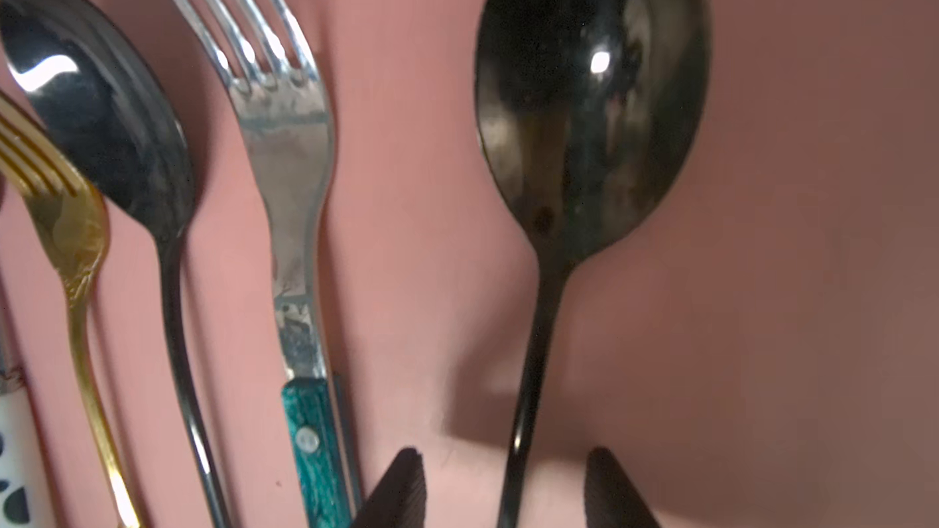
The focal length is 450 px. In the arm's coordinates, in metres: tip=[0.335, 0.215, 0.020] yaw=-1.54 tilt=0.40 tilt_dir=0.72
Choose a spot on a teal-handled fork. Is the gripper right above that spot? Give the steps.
Teal-handled fork: pixel (284, 135)
Going straight down, the gripper lands at: (510, 452)
Error right in the image ≈ -0.053 m
Error up in the image ≈ 0.066 m
Image right, in the arm's axes = (cos(yaw), sin(yaw)) = (cos(-1.54), sin(-1.54)) = (0.031, -1.000)
Image up, in the arm's axes = (-sin(yaw), cos(yaw)) = (1.000, 0.031)
Move = error right × image right + error up × image up = -0.053 × (0.031, -1.000) + 0.066 × (1.000, 0.031) = (0.064, 0.055) m
Goal = tip + move = (0.335, 0.215) + (0.064, 0.055) = (0.399, 0.270) m
Distance to move = √(0.064² + 0.055²) = 0.084 m
Lined up (within 0.02 m)? 0.084 ≥ 0.02, so no
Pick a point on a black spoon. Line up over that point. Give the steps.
Black spoon: pixel (589, 64)
Going straight down, the gripper lands at: (510, 452)
Error right in the image ≈ 0.016 m
Error up in the image ≈ 0.077 m
Image right, in the arm's axes = (cos(yaw), sin(yaw)) = (cos(-1.54), sin(-1.54)) = (0.031, -1.000)
Image up, in the arm's axes = (-sin(yaw), cos(yaw)) = (1.000, 0.031)
Move = error right × image right + error up × image up = 0.016 × (0.031, -1.000) + 0.077 × (1.000, 0.031) = (0.077, -0.014) m
Goal = tip + move = (0.335, 0.215) + (0.077, -0.014) = (0.412, 0.201) m
Distance to move = √(0.077² + (-0.014)²) = 0.078 m
Lined up before the move (within 0.02 m)? 0.078 ≥ 0.02, so no
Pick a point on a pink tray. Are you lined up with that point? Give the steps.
Pink tray: pixel (898, 168)
Going straight down, the gripper lands at: (510, 452)
Error right in the image ≈ 0.067 m
Error up in the image ≈ 0.061 m
Image right, in the arm's axes = (cos(yaw), sin(yaw)) = (cos(-1.54), sin(-1.54)) = (0.031, -1.000)
Image up, in the arm's axes = (-sin(yaw), cos(yaw)) = (1.000, 0.031)
Move = error right × image right + error up × image up = 0.067 × (0.031, -1.000) + 0.061 × (1.000, 0.031) = (0.063, -0.065) m
Goal = tip + move = (0.335, 0.215) + (0.063, -0.065) = (0.398, 0.150) m
Distance to move = √(0.063² + (-0.065)²) = 0.091 m
Lined up (within 0.02 m)? 0.091 ≥ 0.02, so no
